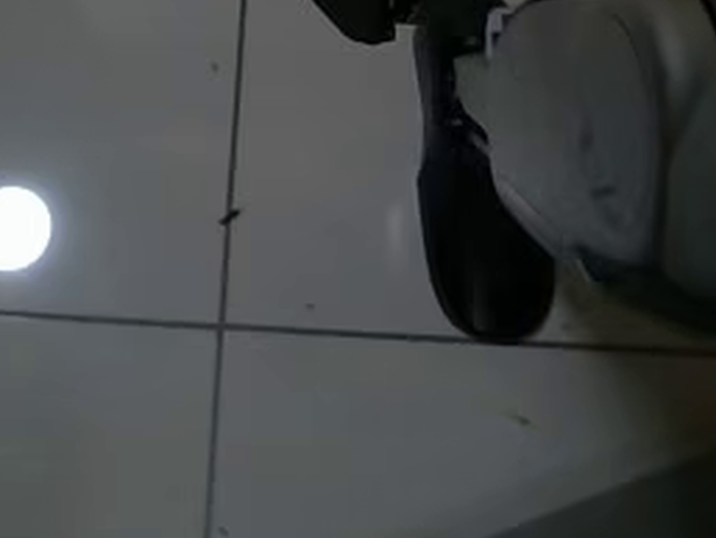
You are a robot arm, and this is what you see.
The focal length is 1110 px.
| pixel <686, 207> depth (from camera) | 22 cm |
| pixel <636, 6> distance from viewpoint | 24 cm |
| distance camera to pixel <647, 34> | 24 cm |
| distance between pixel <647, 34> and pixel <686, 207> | 4 cm |
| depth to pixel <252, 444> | 59 cm |
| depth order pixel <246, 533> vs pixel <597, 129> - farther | Pixel <246, 533> |
